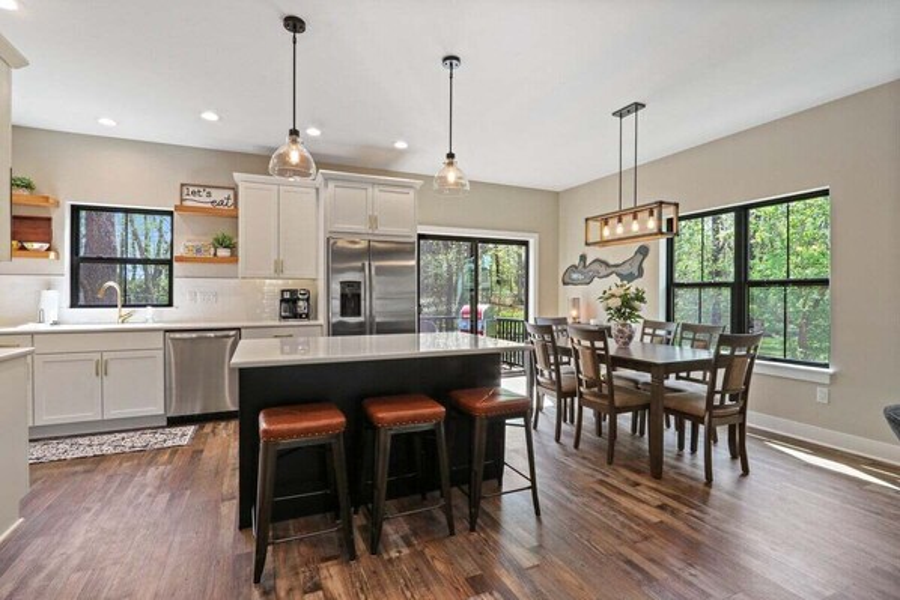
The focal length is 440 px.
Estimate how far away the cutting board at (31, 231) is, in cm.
412.5
